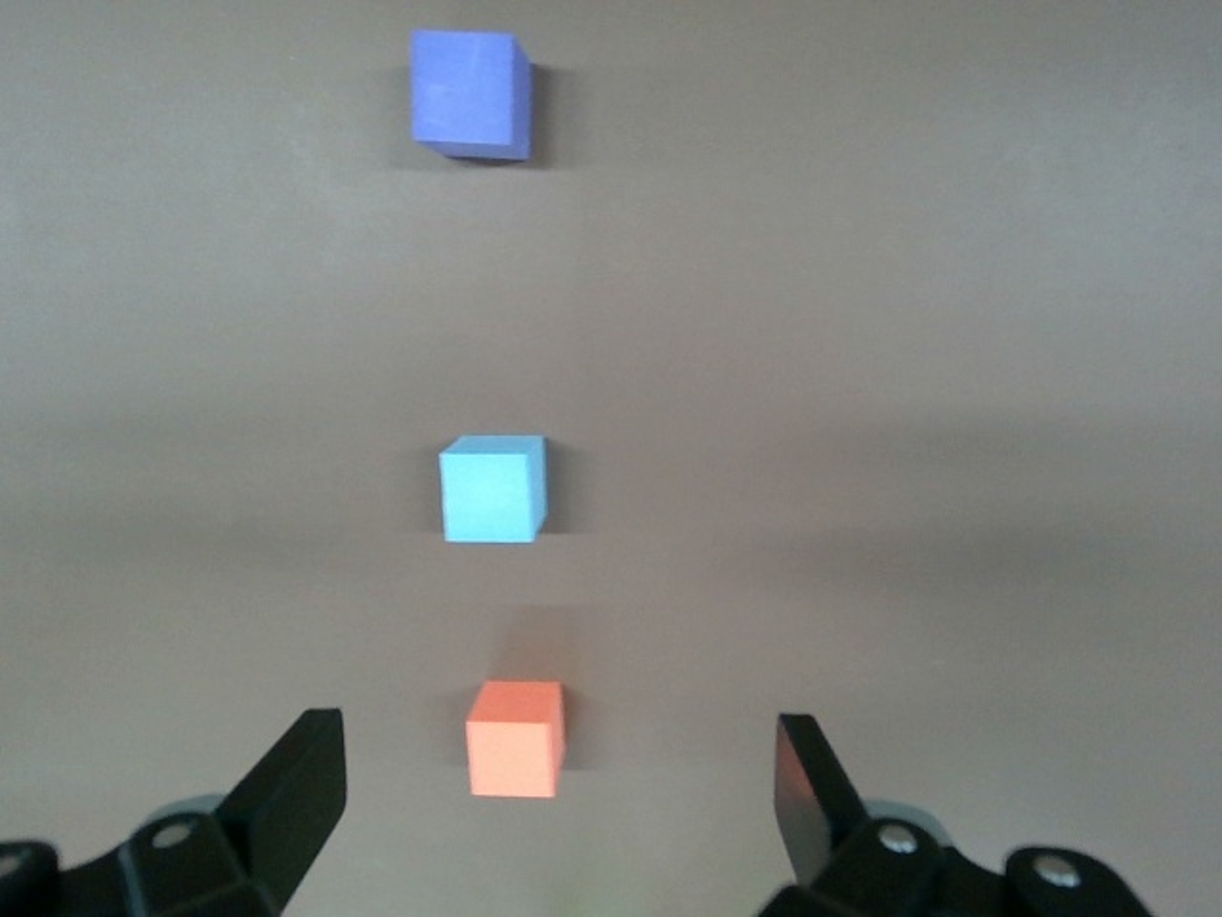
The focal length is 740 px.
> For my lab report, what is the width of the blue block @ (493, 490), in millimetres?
About 74 mm
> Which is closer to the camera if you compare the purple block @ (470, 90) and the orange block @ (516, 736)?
The purple block
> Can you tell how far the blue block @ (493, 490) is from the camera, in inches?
About 19.0 in
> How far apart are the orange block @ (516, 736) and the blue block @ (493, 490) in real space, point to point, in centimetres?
About 18.9 cm
